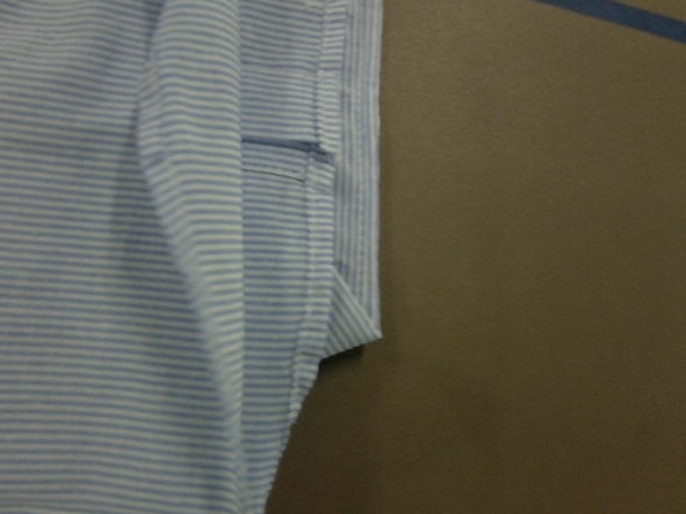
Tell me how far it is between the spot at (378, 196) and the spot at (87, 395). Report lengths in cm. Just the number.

10.8

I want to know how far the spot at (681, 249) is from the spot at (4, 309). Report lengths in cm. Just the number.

23.6

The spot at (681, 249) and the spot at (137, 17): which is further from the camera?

spot at (681, 249)

